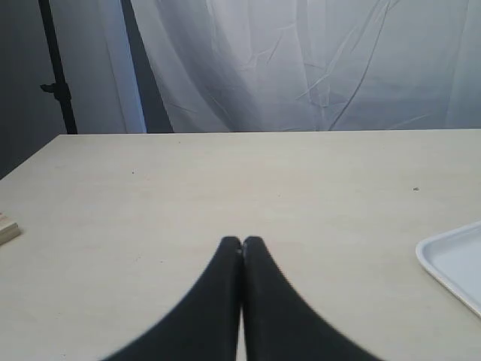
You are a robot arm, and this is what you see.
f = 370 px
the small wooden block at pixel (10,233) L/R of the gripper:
left
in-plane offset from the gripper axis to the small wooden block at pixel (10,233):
27 cm to the left / 16 cm down
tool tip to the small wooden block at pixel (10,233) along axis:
28 cm
